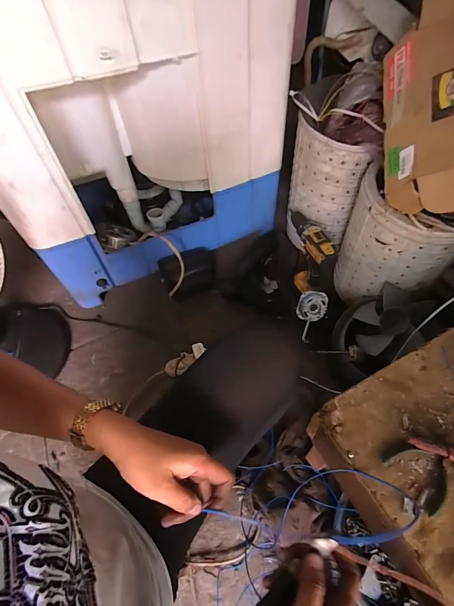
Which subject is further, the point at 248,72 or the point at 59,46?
the point at 248,72

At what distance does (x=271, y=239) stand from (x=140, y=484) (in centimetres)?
92.9

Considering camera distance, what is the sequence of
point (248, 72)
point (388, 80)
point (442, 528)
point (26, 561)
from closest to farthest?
point (26, 561) → point (442, 528) → point (388, 80) → point (248, 72)

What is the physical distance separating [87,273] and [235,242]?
1.495 feet

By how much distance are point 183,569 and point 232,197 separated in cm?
92.0

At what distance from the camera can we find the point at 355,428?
40.1 centimetres

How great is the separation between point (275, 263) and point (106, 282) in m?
0.514

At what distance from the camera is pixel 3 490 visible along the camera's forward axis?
196 mm

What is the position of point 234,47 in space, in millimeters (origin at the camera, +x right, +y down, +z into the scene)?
(28, -482, 710)

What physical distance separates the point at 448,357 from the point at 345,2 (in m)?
0.854

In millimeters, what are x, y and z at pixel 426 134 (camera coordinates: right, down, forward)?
(360, -287, 571)

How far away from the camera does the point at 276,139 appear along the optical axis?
0.922 meters

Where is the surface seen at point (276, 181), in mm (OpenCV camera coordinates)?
(164, -349, 1010)

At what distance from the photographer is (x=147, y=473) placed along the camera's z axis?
269 millimetres

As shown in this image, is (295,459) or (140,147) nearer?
(295,459)

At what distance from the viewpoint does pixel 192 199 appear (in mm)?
1213

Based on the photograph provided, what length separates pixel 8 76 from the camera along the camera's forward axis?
0.606 metres

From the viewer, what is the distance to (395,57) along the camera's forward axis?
637 millimetres

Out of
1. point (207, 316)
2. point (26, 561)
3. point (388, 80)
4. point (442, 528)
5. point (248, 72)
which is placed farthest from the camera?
point (207, 316)

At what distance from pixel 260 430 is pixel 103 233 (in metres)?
0.744

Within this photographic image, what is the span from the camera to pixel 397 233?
64.3cm

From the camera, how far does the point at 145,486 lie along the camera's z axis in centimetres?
26.7
